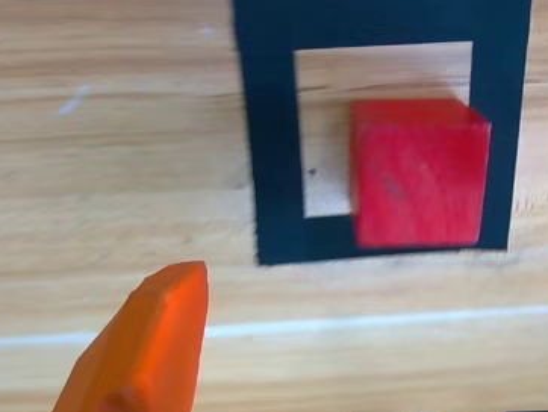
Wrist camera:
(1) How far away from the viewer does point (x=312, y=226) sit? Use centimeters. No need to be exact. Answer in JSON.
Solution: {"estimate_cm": 23}
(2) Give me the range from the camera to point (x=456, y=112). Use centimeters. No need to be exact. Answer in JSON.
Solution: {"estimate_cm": 19}
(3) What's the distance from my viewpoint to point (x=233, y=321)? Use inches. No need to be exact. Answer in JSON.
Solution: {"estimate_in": 10}
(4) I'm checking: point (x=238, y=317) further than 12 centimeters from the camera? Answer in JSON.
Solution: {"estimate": true}
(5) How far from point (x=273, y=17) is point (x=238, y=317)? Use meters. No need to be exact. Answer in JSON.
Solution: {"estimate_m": 0.12}
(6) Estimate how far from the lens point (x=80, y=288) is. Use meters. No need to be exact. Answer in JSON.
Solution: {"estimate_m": 0.25}
